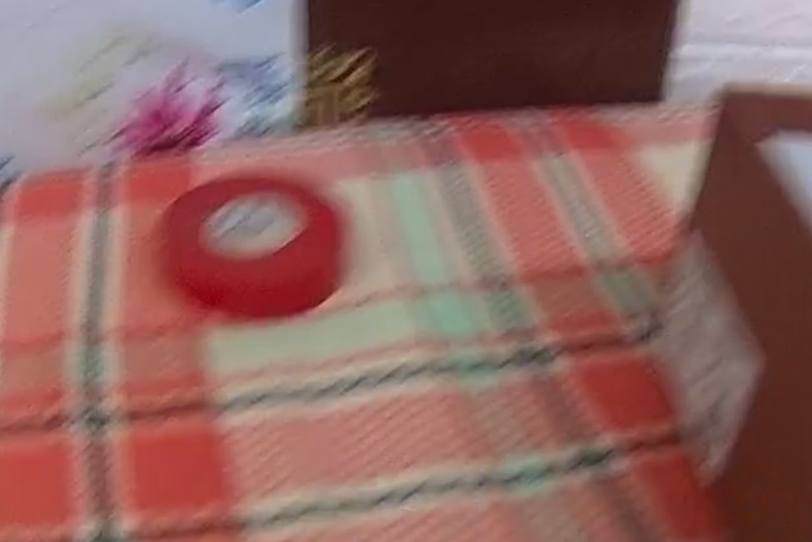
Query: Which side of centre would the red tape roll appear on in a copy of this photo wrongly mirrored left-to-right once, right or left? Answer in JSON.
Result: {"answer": "right"}
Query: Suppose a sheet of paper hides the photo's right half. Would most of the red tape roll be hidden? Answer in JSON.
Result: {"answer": "no"}
